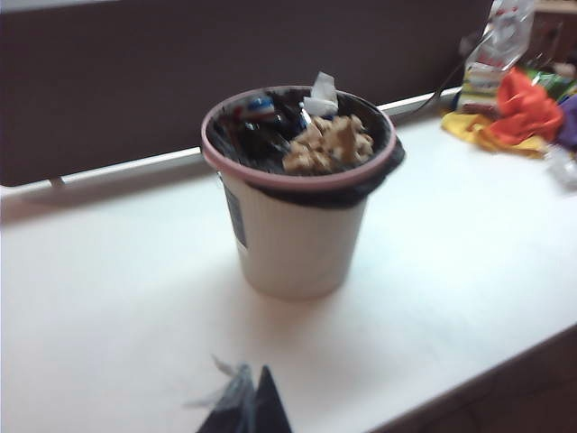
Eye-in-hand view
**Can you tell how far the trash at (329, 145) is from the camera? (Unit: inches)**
About 18.8 inches from the camera.

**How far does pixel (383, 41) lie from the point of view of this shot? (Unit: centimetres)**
Looks like 96.9 centimetres.

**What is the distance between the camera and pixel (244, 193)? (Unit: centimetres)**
That's 49.7 centimetres.

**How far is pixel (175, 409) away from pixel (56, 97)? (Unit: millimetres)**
Roughly 582 millimetres.

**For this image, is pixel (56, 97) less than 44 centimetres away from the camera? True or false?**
false

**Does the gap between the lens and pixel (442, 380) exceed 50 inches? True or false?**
false

